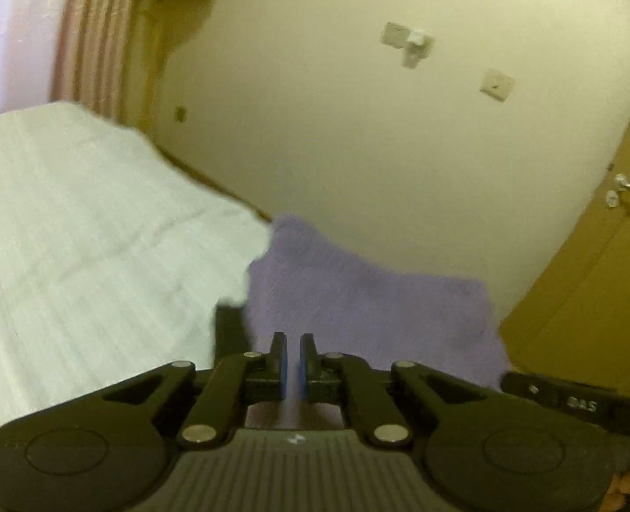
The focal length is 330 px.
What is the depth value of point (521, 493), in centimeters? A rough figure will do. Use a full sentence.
Point (521, 493) is at a depth of 4cm.

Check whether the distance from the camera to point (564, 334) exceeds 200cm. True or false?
false

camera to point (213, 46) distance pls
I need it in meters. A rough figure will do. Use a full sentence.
Relative to the camera, point (213, 46) sits at a depth of 1.38m.

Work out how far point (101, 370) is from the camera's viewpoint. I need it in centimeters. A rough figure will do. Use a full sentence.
Point (101, 370) lies at roughly 27cm from the camera.

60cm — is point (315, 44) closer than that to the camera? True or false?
false

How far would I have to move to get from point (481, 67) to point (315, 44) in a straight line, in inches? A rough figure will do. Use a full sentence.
Measured in 3D, the distance from point (481, 67) to point (315, 44) is 26in.

